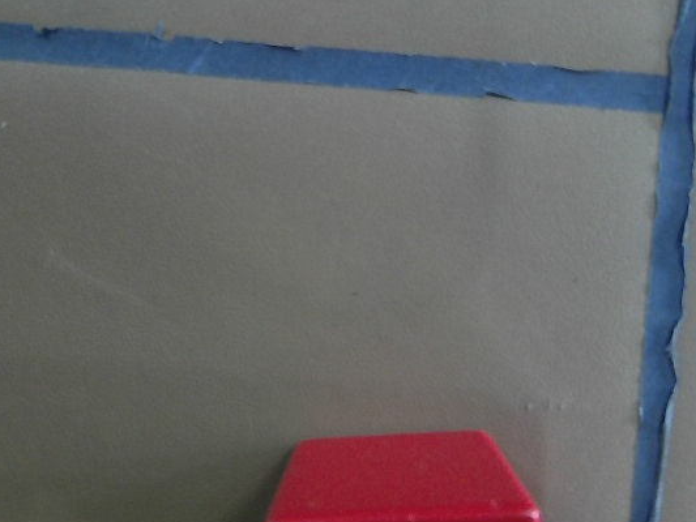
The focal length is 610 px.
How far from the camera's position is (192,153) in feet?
0.515

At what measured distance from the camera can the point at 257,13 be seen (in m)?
0.157

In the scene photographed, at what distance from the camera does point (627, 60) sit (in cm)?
15.4

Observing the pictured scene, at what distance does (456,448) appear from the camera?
140mm

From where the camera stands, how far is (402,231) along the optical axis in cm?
15.5

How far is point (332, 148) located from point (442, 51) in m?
0.037

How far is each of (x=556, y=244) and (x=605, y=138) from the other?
0.030 m

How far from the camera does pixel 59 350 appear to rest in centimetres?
15.7

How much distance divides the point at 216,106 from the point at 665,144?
4.53 inches

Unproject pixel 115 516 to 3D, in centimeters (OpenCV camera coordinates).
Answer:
(-5.9, 6.5, 15.6)

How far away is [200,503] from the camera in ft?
0.510

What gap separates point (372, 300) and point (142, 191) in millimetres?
65

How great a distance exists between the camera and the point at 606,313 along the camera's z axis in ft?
0.502

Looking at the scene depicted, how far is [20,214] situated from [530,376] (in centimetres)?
13.7

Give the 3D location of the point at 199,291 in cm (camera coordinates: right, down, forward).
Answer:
(-3.8, 0.8, 15.6)

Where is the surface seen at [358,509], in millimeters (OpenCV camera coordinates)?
(2, 45, 109)

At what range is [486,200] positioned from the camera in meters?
0.154

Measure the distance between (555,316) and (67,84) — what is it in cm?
13.9
